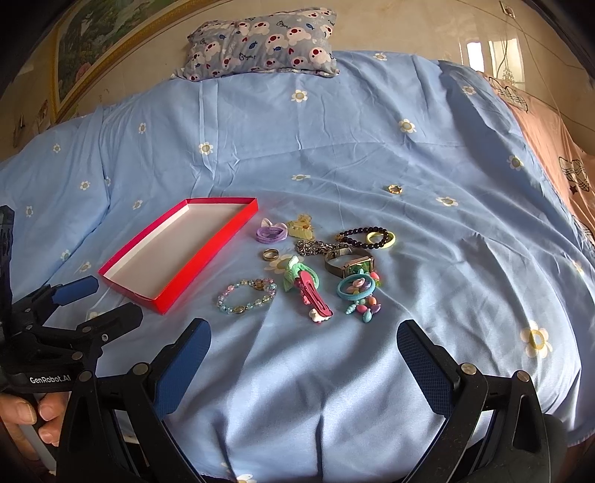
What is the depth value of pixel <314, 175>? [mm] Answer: 533
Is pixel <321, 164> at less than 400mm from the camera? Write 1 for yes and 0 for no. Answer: 0
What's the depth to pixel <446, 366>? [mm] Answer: 64
